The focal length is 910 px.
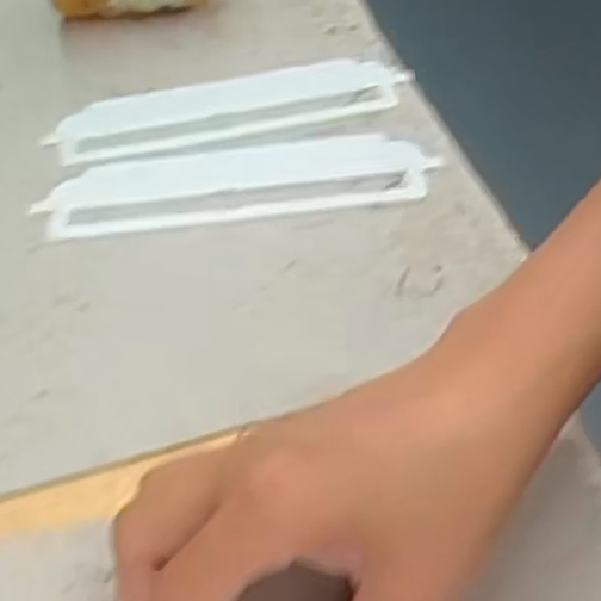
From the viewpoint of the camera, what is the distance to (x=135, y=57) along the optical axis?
0.514 metres

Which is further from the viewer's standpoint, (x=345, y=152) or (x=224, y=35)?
(x=224, y=35)

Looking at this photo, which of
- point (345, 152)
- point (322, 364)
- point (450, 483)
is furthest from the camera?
point (345, 152)

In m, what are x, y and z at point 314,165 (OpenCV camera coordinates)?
(0.007, -0.065, 0.437)

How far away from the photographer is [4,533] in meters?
0.322

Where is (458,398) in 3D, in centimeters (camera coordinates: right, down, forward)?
(4.5, 2.8, 26.4)

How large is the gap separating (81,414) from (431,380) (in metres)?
0.145

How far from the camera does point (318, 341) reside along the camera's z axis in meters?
0.369

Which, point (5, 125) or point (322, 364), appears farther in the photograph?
point (5, 125)

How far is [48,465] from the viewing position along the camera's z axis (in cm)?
33.7

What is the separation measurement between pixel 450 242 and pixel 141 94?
0.635 feet

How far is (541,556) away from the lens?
304mm

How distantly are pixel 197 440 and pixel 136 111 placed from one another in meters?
0.207

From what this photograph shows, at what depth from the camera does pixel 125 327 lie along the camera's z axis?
1.244 ft

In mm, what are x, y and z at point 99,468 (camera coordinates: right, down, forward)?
(-73, 61, 335)

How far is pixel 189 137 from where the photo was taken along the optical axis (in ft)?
1.510

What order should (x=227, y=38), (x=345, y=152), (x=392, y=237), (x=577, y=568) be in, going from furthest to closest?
(x=227, y=38)
(x=345, y=152)
(x=392, y=237)
(x=577, y=568)

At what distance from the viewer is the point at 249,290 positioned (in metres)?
0.389

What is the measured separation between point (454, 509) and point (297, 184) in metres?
0.212

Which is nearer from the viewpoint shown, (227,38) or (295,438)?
(295,438)

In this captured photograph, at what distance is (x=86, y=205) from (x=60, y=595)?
0.619 feet

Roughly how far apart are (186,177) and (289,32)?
13.0 cm

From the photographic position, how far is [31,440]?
0.343 meters
